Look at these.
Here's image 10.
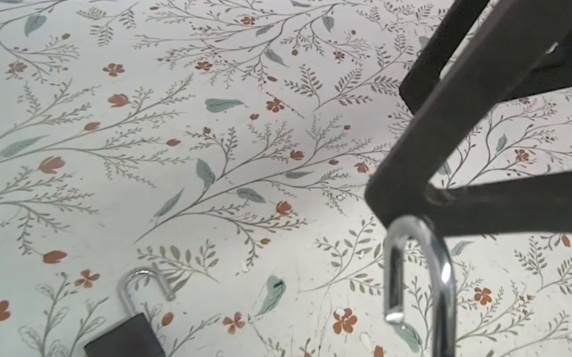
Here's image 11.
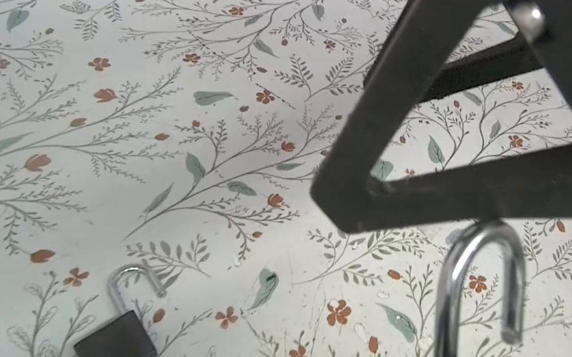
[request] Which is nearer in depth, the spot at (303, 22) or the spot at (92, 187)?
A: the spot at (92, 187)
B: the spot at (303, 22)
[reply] A
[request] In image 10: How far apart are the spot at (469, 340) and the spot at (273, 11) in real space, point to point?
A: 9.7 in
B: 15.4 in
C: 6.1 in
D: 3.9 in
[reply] B
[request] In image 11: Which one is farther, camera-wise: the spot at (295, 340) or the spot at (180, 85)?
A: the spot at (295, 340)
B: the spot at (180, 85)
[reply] B
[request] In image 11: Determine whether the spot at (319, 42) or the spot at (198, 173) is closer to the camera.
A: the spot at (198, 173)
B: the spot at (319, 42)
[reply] A
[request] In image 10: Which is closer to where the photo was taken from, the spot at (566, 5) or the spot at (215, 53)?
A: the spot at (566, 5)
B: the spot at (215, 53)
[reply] A
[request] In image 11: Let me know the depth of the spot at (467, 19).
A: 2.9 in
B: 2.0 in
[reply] A
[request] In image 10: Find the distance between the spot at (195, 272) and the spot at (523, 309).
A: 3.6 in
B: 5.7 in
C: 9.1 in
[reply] C
